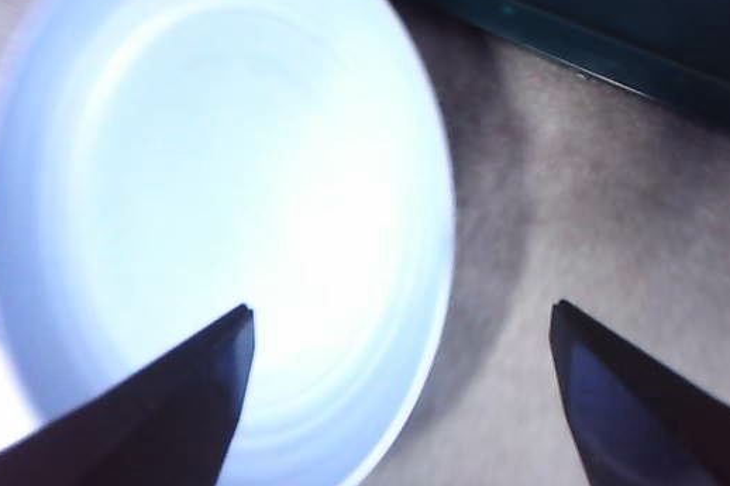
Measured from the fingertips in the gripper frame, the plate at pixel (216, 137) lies 0.066 meters left, 0.002 meters up and 0.109 meters forward.
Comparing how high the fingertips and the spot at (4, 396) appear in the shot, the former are higher.
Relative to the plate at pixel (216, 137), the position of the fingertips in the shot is lower.
